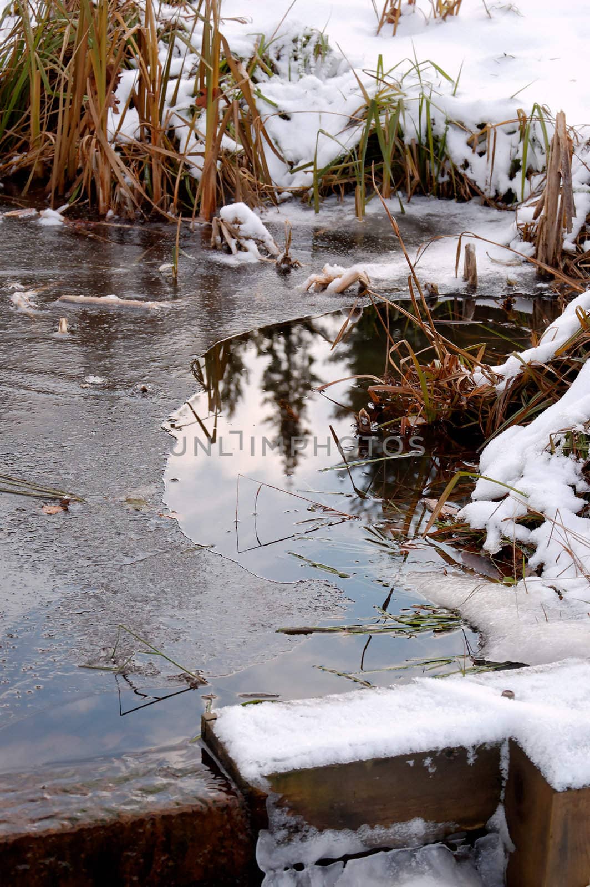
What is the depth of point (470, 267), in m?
4.355
